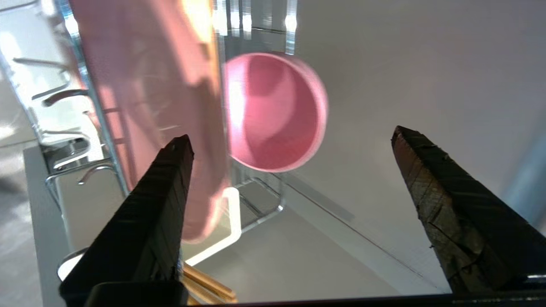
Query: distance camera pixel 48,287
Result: about 31.9 centimeters
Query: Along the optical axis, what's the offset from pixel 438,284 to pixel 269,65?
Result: about -5.4 centimeters
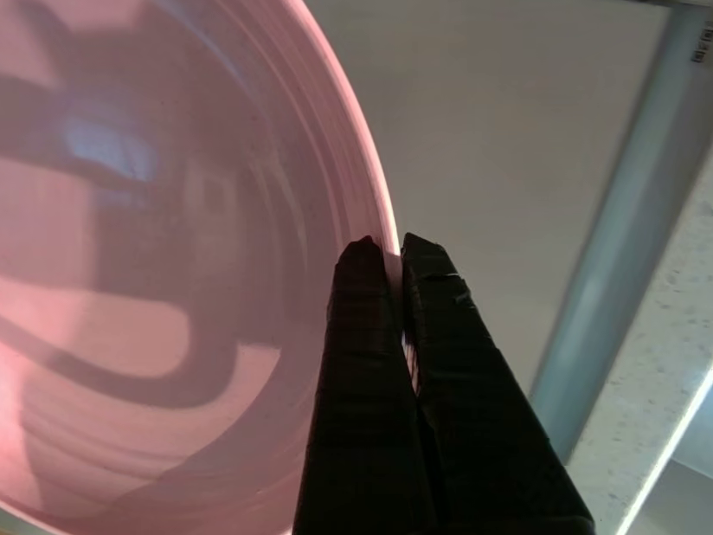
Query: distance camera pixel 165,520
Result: about 19.7 centimeters
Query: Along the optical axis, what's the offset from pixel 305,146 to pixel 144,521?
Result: about 4.6 centimeters
